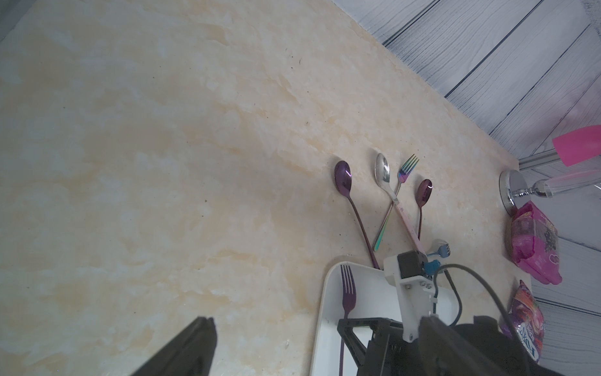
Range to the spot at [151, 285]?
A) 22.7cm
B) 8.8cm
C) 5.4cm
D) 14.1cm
A
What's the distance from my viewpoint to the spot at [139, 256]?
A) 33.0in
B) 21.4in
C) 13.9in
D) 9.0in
D
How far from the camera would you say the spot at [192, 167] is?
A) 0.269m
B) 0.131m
A
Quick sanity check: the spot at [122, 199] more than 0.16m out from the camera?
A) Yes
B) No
A
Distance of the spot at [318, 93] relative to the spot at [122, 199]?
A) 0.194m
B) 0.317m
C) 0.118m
B
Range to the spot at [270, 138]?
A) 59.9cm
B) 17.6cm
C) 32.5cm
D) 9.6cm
C
